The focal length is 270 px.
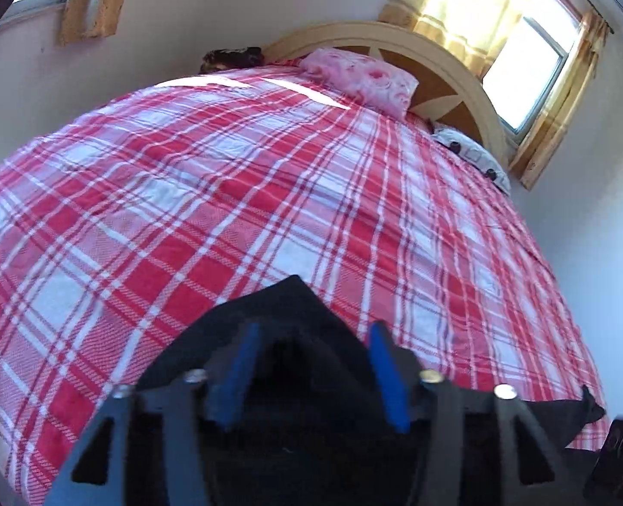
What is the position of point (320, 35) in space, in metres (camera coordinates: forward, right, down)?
(1.183, 0.051, -1.299)

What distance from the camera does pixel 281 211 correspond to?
297 millimetres

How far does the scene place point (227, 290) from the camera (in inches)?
8.05

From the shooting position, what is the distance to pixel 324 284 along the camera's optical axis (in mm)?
249

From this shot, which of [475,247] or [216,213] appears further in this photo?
[475,247]

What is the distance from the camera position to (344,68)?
942 mm

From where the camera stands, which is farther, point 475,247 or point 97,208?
point 475,247

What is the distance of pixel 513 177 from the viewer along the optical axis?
135.6 centimetres

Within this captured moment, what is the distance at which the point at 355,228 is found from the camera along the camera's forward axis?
33.0cm

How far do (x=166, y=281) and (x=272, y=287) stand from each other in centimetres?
8.7

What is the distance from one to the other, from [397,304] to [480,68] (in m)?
1.756

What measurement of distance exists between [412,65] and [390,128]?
798mm

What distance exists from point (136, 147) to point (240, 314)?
272mm

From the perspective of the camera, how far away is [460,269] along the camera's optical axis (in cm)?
38.0

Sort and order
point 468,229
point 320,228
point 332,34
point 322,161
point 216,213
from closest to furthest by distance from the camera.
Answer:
point 216,213, point 320,228, point 322,161, point 468,229, point 332,34

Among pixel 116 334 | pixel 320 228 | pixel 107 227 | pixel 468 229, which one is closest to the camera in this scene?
pixel 116 334

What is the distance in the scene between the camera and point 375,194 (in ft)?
1.322

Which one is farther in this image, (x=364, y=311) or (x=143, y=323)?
(x=364, y=311)

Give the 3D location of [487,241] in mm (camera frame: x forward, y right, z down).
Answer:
(522, 414, -28)

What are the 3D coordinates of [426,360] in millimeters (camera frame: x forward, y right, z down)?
(234, 117, 109)

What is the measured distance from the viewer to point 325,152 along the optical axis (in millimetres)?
445

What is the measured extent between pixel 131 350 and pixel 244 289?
10.5cm

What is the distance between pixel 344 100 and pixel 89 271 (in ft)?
3.286
